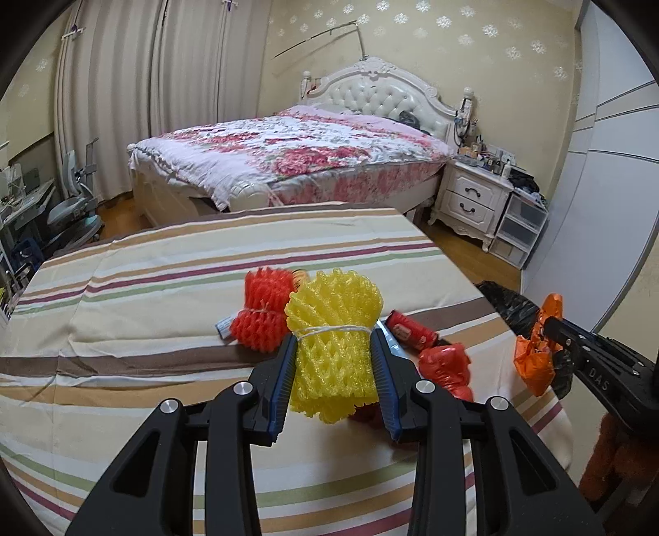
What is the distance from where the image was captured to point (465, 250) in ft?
5.474

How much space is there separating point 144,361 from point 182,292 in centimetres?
9.7

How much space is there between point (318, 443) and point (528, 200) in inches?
75.42

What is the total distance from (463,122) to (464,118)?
0.115ft

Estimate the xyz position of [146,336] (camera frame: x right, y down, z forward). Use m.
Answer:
(-0.192, 0.061, 0.202)

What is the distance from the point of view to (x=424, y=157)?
126.1 centimetres

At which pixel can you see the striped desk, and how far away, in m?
(165, 289), 0.255 m

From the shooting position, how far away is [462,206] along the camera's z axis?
5.371ft

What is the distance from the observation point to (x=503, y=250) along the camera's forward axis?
1.614 meters

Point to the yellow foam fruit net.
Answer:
[334, 342]

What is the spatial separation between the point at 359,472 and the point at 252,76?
3475 millimetres

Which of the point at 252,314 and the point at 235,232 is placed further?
the point at 235,232

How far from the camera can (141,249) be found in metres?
0.308

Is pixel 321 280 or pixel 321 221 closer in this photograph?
pixel 321 280

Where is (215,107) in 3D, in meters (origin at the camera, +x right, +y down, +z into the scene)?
(-1.330, -1.911, 2.152)

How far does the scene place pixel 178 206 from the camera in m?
0.850

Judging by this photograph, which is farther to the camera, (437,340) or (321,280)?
(437,340)

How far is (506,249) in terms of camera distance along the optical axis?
62.79 inches

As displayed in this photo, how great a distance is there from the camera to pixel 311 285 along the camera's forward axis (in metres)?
0.128
